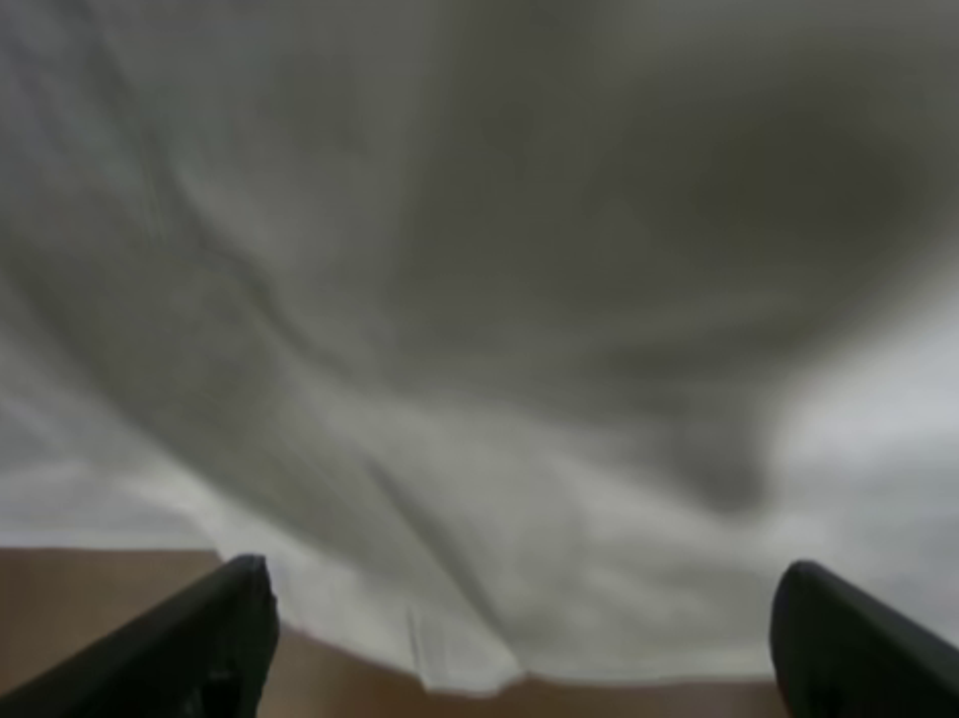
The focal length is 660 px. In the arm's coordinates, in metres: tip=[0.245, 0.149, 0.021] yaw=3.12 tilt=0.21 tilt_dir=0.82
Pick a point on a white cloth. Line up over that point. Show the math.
White cloth: at (580, 299)
Going straight down, the gripper lands at: (550, 436)
Error right in the picture ~ 0.004 m
Error up in the picture ~ 0.029 m
Picture right, in the arm's axes = (cos(yaw), sin(yaw)) = (cos(3.12), sin(3.12)) = (-1.000, 0.022)
Picture up, in the arm's axes = (-sin(yaw), cos(yaw)) = (-0.022, -1.000)
Move = error right * picture right + error up * picture up = 0.004 * (-1.000, 0.022) + 0.029 * (-0.022, -1.000) = (-0.005, -0.029) m
Target = tip + move = (0.245, 0.149) + (-0.005, -0.029) = (0.240, 0.120) m
Distance to move = sqrt((-0.005)**2 + (-0.029)**2) = 0.029 m
Already lined up (within 0.02 m)? 0.029 >= 0.02, so no
